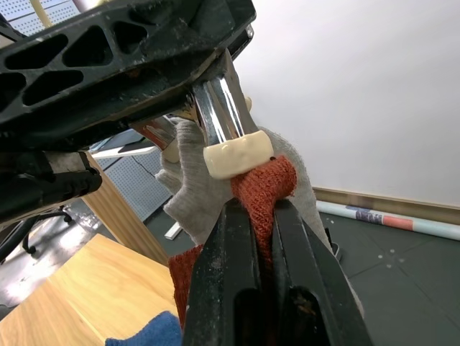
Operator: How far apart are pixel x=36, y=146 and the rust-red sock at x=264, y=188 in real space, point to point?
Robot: 3 inches
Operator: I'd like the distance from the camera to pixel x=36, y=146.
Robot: 3 inches
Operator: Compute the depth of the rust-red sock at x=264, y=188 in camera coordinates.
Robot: 3 inches
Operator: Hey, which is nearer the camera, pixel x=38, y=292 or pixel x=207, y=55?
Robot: pixel x=207, y=55
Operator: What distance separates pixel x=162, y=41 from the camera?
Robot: 3 inches
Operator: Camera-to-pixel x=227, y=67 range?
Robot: 4 inches
